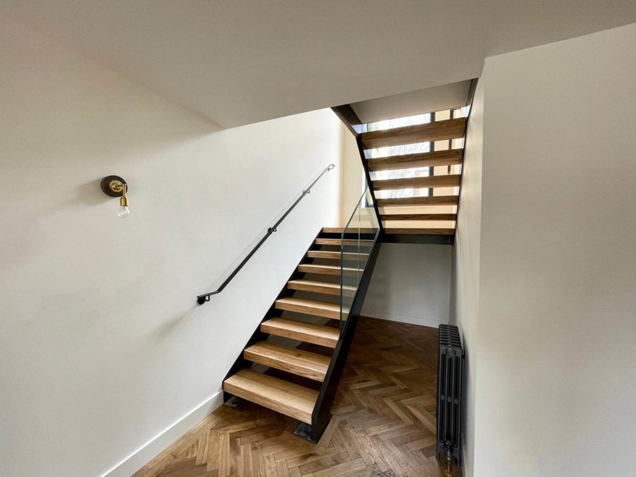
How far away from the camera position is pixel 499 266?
119 cm

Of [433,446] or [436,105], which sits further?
[436,105]

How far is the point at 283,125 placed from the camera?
2.87m

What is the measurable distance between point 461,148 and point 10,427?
3.35 meters

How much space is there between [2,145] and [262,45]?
3.81ft

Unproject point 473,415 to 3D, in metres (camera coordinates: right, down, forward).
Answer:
(0.83, 0.94, 1.29)

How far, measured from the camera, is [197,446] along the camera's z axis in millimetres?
1734

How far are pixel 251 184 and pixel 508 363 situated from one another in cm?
234

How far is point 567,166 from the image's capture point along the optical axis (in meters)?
1.09

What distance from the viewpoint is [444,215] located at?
115 inches

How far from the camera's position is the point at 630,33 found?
39.0 inches

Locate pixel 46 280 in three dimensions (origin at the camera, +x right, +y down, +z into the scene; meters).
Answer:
(-1.28, 0.20, 1.14)

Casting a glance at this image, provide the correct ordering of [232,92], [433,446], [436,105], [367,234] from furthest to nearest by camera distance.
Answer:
[367,234] > [436,105] > [433,446] > [232,92]

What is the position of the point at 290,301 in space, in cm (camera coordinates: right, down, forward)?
(-31, 72, 277)

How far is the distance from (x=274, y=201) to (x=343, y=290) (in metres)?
1.29

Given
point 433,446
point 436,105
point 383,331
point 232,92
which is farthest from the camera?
point 383,331

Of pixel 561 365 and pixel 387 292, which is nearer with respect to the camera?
pixel 561 365

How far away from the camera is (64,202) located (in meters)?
1.19

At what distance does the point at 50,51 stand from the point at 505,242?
2.31 metres

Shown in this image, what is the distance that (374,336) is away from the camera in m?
3.73

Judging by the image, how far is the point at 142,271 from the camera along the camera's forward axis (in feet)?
5.02

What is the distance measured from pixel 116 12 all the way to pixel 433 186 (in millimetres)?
2700

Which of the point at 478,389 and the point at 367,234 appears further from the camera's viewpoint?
the point at 367,234
